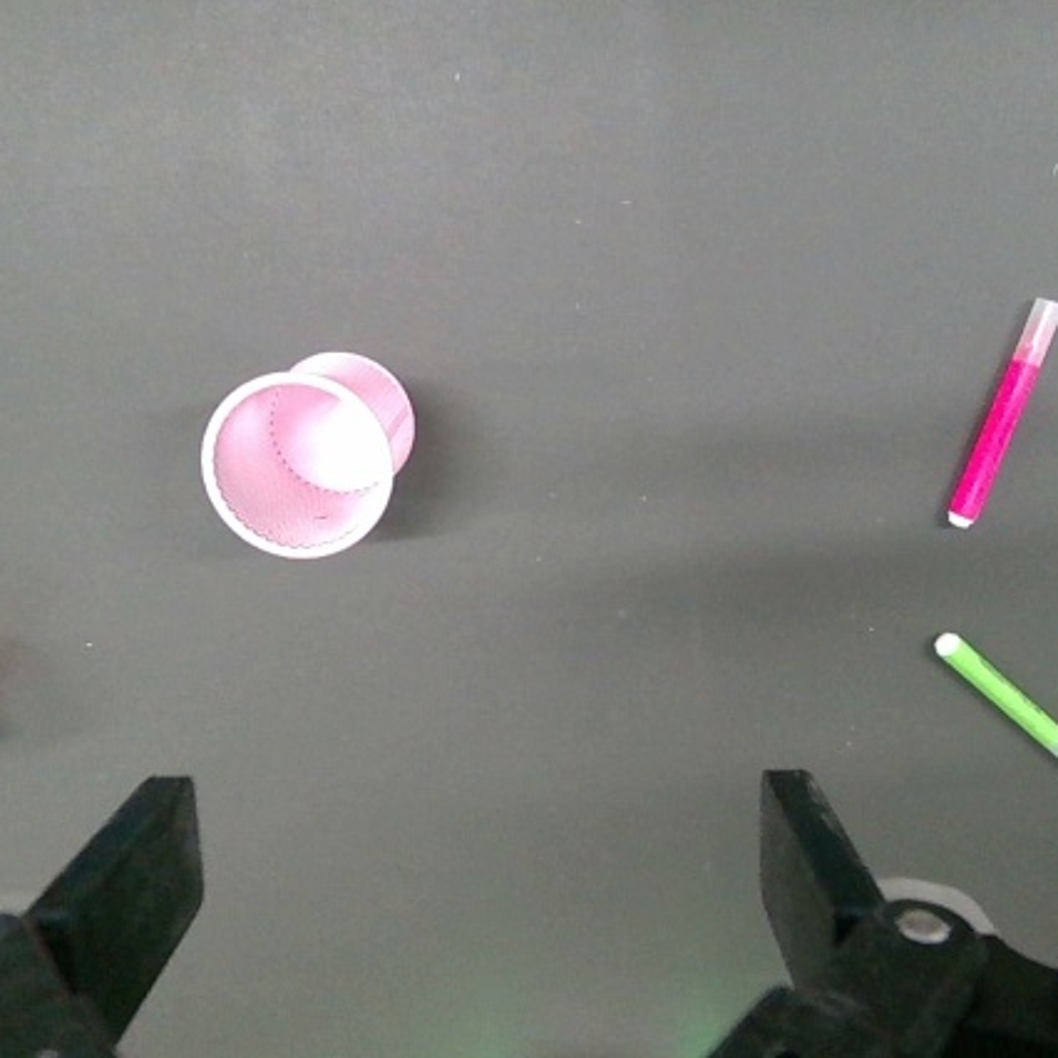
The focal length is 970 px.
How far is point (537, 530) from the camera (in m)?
0.559
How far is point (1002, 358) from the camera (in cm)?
53.1
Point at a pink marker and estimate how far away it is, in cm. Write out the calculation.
Position in the image: (1019, 381)
Endpoints: (958, 524), (1052, 302)
Size in the image = sqrt((1052 - 958)^2 + (524 - 302)^2) = 241 px
Physical size ≈ 13.1 cm
Distance = focal length * physical size / size in the image = 970 * 13.1 / 241 = 52.7 cm
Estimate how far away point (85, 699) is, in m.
0.591
